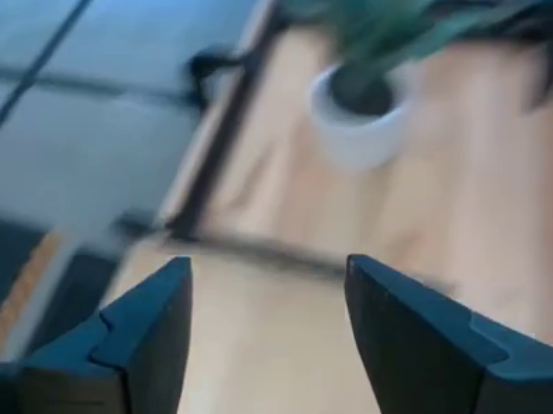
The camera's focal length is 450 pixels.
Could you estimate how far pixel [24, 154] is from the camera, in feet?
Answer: Estimated at 5.4 feet.
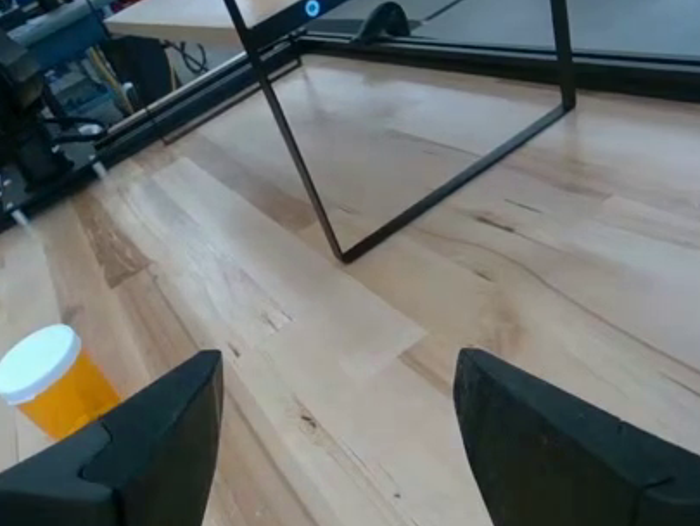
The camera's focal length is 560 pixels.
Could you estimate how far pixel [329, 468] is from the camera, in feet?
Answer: Estimated at 0.8 feet.
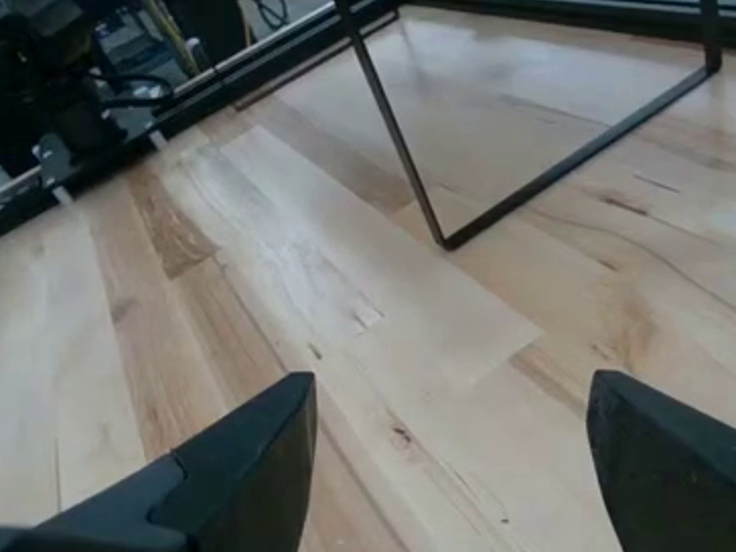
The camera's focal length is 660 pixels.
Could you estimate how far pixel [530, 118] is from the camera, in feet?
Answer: Estimated at 1.4 feet.
